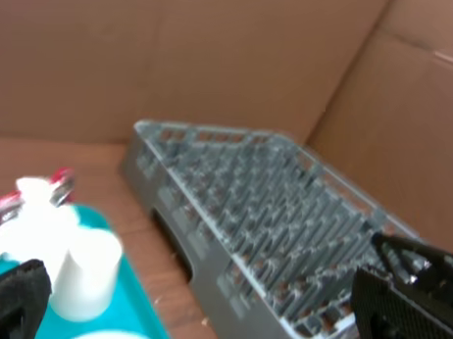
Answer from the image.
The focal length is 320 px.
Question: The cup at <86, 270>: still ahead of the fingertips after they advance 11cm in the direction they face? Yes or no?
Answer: Yes

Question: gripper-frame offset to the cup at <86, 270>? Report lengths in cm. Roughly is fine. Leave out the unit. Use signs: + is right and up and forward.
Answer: -12, -18, 18

